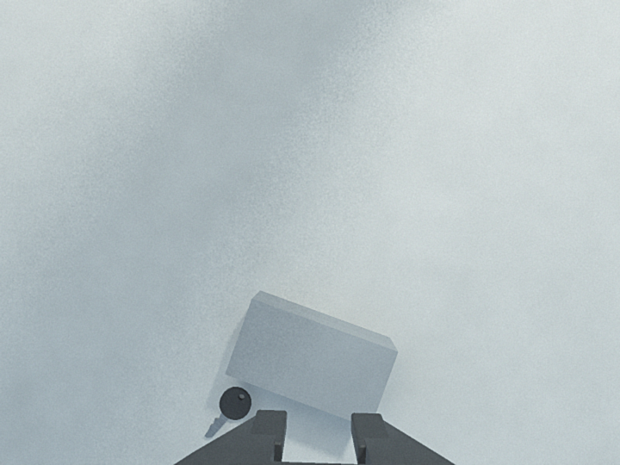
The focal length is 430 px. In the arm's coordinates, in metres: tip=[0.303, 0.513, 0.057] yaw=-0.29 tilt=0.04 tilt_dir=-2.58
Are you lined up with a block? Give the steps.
Block: at (312, 356)
Where the gripper would land: (320, 348)
Gap right in the picture ≈ -0.005 m
Gap up in the picture ≈ -0.005 m
Picture right, in the arm's axes = (cos(yaw), sin(yaw)) = (cos(-0.29), sin(-0.29)) = (0.958, -0.286)
Picture up, in the arm's axes = (-sin(yaw), cos(yaw)) = (0.286, 0.958)
Move = gap right × picture right + gap up × picture up = -0.005 × (0.958, -0.286) + (-0.005) × (0.286, 0.958) = (-0.006, -0.003) m
New position = tip + move = (0.303, 0.513) + (-0.006, -0.003) = (0.297, 0.510) m
Distance to move = √((-0.006)² + (-0.003)²) = 0.007 m
Lined up (within 0.02 m)? 0.007 < 0.02, so yes
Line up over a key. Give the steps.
Key: at (231, 408)
Where the gripper would land: (320, 348)
Gap right in the picture ≈ -0.058 m
Gap up in the picture ≈ -0.050 m
Picture right, in the arm's axes = (cos(yaw), sin(yaw)) = (cos(-0.29), sin(-0.29)) = (0.958, -0.286)
Picture up, in the arm's axes = (-sin(yaw), cos(yaw)) = (0.286, 0.958)
Move = gap right × picture right + gap up × picture up = -0.058 × (0.958, -0.286) + (-0.050) × (0.286, 0.958) = (-0.070, -0.031) m
New position = tip + move = (0.303, 0.513) + (-0.070, -0.031) = (0.233, 0.482) m
Distance to move = √((-0.070)² + (-0.031)²) = 0.077 m
Lined up before the move (within 0.02 m)? 0.077 ≥ 0.02, so no
